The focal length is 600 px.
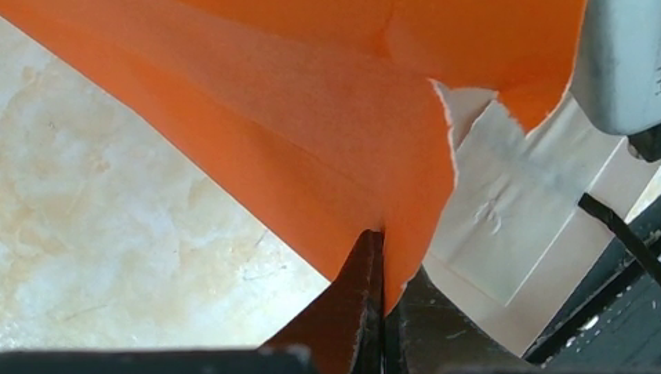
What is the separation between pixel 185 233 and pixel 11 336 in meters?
0.092

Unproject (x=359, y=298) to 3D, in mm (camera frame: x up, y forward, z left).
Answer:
(-19, 100, -5)

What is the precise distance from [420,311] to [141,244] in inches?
9.51

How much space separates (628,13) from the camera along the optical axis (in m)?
0.060

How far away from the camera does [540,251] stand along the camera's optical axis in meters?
0.357

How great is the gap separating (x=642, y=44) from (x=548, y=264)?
1.046 ft

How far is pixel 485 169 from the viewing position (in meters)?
0.339

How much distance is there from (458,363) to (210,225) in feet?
0.836

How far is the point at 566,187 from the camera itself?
353 millimetres

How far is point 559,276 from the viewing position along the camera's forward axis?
36.3cm

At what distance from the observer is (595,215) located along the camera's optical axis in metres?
0.359

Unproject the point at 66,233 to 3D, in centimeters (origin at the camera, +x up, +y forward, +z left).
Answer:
(-2.3, 30.1, 12.7)

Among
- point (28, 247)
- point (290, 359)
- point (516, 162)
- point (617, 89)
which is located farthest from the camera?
point (516, 162)

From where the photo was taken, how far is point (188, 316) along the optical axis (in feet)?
1.041

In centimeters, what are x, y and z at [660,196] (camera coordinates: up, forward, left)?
(-0.7, 38.3, -22.3)

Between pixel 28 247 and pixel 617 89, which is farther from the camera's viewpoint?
pixel 28 247

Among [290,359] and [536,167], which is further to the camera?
[536,167]

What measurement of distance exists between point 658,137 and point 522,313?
299mm

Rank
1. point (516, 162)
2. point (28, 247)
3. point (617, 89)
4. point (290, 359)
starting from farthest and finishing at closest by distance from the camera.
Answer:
point (516, 162) > point (28, 247) > point (617, 89) > point (290, 359)

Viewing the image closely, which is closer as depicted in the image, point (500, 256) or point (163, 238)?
point (163, 238)

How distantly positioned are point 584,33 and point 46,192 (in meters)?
0.284

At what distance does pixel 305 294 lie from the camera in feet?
1.085

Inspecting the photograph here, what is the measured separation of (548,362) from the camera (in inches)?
14.50
